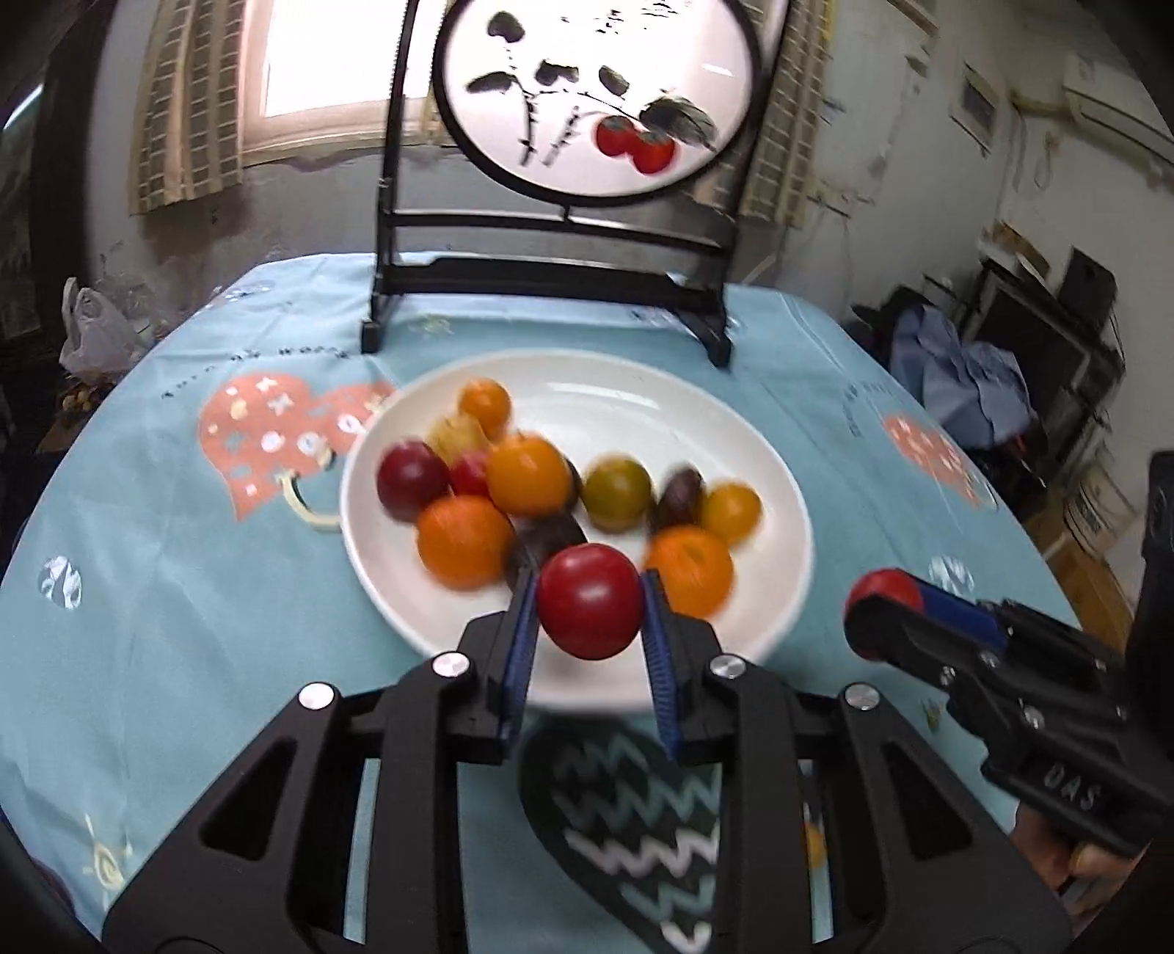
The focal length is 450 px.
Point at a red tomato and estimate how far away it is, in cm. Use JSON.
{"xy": [591, 600], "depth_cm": 10.7}
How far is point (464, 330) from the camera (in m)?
0.393
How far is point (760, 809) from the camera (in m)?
0.045
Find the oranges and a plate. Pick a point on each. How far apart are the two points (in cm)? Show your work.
Oranges: pixel (464, 540), depth ~ 18.6 cm
Plate: pixel (778, 514), depth ~ 25.0 cm
Difference across the image ~ 16.6 cm
Depth difference = 25.0 - 18.6 = 6.4 cm
Distance = sqrt(difference across the image**2 + depth difference**2) = sqrt(16.6**2 + 6.4**2) = 17.8 cm
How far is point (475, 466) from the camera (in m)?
0.216
